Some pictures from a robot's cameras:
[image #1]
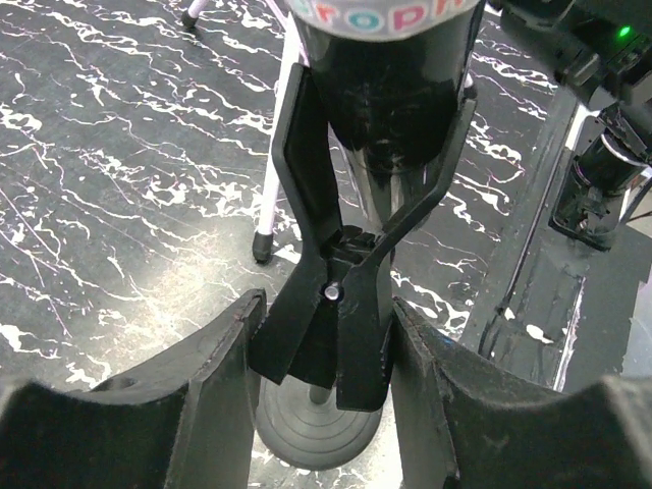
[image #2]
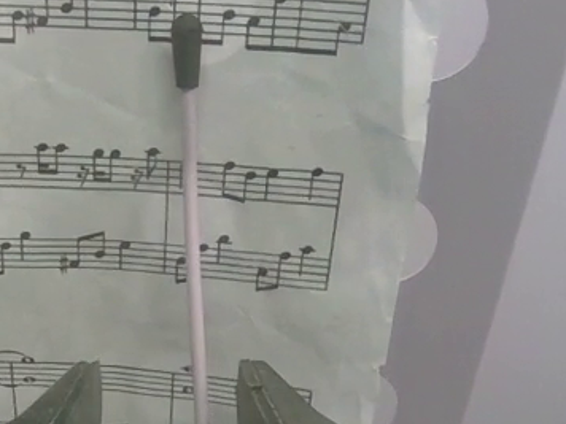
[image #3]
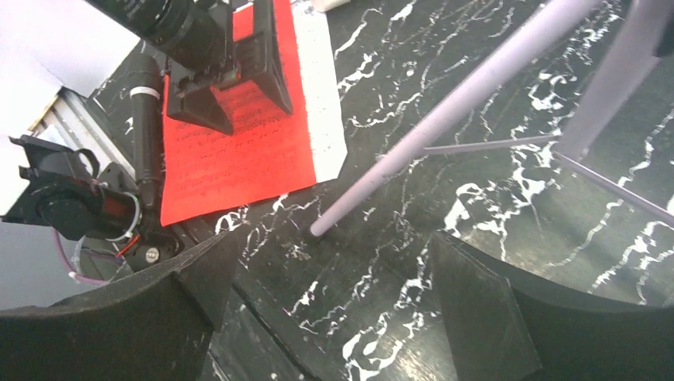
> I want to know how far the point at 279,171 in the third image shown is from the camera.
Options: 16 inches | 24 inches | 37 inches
16 inches
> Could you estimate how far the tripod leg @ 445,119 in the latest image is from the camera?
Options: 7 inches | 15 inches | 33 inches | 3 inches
7 inches
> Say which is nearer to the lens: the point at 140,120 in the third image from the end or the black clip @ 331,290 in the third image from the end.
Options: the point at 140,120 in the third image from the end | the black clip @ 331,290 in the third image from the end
the black clip @ 331,290 in the third image from the end
